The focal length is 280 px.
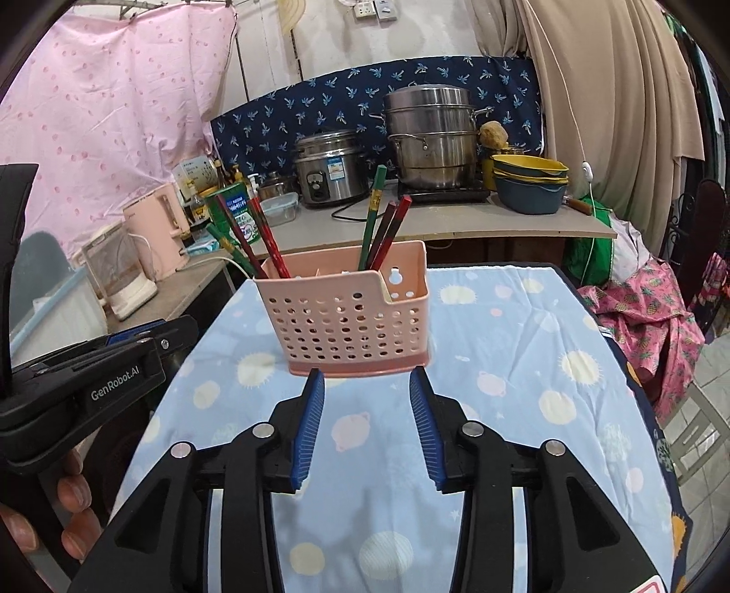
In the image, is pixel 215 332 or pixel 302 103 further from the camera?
pixel 302 103

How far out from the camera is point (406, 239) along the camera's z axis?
0.632 metres

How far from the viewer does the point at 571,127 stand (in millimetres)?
691

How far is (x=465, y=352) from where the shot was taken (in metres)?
0.348

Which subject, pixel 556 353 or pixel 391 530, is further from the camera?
pixel 556 353

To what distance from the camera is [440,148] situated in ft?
2.241

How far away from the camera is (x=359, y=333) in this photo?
0.311 meters

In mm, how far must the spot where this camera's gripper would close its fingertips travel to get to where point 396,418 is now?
181

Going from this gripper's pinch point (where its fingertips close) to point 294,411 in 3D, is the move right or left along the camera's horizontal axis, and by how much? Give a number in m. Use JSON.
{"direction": "left", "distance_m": 0.026}

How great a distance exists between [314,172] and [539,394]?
0.867 m

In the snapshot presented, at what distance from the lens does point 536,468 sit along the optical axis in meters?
0.061

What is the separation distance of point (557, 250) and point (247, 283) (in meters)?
0.855

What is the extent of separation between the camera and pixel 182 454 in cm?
6.0

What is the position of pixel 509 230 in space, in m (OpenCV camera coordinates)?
(0.336, -0.180, 0.591)

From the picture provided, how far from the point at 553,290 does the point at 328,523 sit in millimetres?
486

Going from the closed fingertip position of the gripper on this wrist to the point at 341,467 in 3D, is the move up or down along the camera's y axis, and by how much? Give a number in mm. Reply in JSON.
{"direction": "down", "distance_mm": 124}

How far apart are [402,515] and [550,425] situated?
17.8 centimetres

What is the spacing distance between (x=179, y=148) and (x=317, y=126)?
0.606 meters

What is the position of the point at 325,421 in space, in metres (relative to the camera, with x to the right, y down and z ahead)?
(-0.046, 0.129, 0.296)

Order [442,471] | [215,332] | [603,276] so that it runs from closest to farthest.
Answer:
1. [442,471]
2. [215,332]
3. [603,276]

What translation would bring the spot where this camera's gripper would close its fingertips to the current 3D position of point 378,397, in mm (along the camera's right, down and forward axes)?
(13, 68, 186)

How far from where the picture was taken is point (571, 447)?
8.20 inches

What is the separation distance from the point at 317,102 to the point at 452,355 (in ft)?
3.612

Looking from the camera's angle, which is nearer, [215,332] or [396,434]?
[396,434]

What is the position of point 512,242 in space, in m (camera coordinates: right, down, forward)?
(0.411, -0.181, 0.712)

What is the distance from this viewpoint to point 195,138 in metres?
0.914

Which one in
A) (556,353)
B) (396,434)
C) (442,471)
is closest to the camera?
(442,471)
